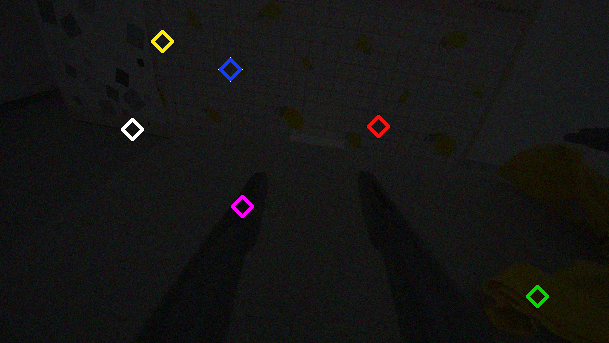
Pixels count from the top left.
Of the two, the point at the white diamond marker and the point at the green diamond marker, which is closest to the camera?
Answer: the point at the green diamond marker
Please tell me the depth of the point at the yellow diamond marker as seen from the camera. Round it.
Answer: 83 centimetres
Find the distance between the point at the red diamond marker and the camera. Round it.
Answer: 87 centimetres
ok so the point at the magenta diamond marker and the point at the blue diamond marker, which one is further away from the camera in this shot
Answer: the point at the blue diamond marker
